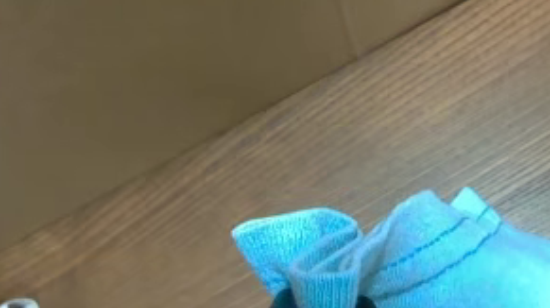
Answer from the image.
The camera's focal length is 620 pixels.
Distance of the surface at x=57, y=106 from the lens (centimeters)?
39.6cm
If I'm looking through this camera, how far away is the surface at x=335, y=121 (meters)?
0.504m
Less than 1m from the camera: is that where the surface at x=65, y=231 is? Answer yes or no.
yes
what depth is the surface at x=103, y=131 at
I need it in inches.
17.5in
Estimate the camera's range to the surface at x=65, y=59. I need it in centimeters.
35.8cm
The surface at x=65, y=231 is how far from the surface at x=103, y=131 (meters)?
0.135m
